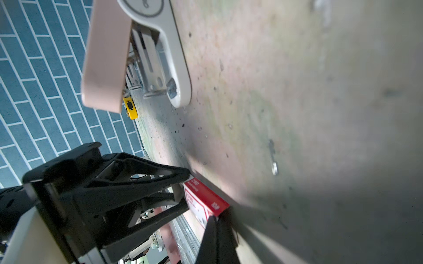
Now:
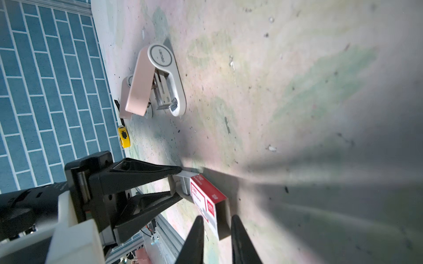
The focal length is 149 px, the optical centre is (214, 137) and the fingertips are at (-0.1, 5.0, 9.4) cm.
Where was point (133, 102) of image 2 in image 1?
[91, 94]
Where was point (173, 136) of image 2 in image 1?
[176, 128]
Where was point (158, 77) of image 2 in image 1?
[140, 40]
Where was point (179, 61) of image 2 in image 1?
[178, 5]
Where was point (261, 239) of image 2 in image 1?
out of view
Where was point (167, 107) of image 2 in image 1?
[162, 93]
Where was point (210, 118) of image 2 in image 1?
[235, 129]
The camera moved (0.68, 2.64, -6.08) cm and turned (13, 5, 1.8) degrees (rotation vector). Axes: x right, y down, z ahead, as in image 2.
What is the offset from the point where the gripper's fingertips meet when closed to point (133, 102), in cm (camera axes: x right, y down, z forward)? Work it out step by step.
Same point in image 1: (91, 94)
Lens distortion: small
Without the rotation = (91, 94) rotated by (-13, -5, -1.8) degrees = (72, 131)
Parallax in x = 72 − 133 = -61 px
Pixels from centre = 72 − 214 = -142 px
Depth = (focal length × move right − pixels from centre × move ahead) / parallax = (149 × 0.68 − (-142) × (-6.08)) / (-61) = (101.32 − 863.36) / (-61) = -762.04 / (-61) = 12.5 cm
Right of the camera ≈ -6.9 cm
Down from the camera ≈ -2.8 cm
From the fingertips = (right, down, depth) − fingertips = (-6.9, -2.8, 12.5) − (-0.1, 5.0, 9.4) = (-6.8, -7.8, 3.1) cm
Between the fingers? no
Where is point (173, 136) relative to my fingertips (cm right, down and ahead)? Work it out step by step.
Same point in image 1: (176, 128)
Lens distortion: small
Without the rotation = (176, 128) rotated by (-13, -5, -1.8) degrees = (161, 164)
Parallax in y = 164 − 136 = 28 px
Pixels from centre = 164 − 137 = 27 px
Depth = (focal length × move down − pixels from centre × move ahead) / parallax = (149 × 2.64 − 27 × (-6.08)) / 28 = (393.36 − (-164.16)) / 28 = 557.52 / 28 = 19.9 cm
Right of the camera = (x − centre x) × depth / focal length = (173 − 214) × 19.9 / 149 = -5.5 cm
Down from the camera = (y − centre y) × depth / focal length = (136 − 137) × 19.9 / 149 = -0.1 cm
From the fingertips = (right, down, depth) − fingertips = (-5.5, -0.1, 19.9) − (-0.1, 5.0, 9.4) = (-5.4, -5.1, 10.5) cm
Between the fingers? no
